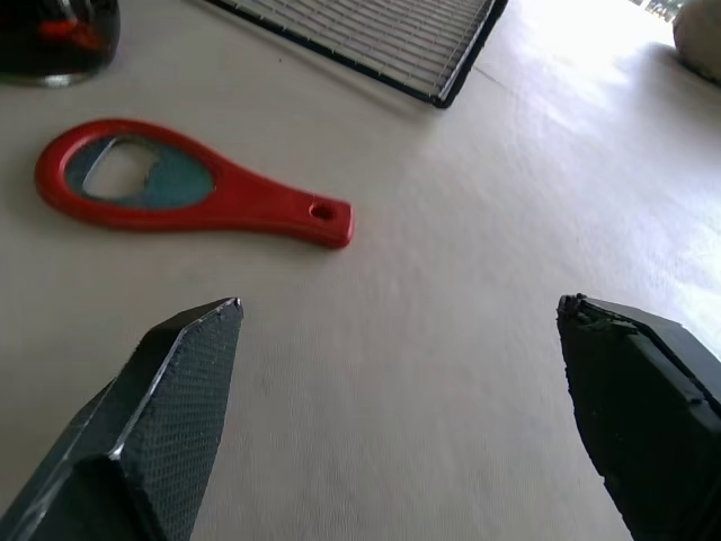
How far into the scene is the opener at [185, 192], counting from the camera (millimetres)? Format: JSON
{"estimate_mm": 139}
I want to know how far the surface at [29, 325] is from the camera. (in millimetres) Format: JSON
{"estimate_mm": 100}
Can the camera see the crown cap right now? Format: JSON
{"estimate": false}
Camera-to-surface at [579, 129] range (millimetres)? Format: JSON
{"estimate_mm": 255}
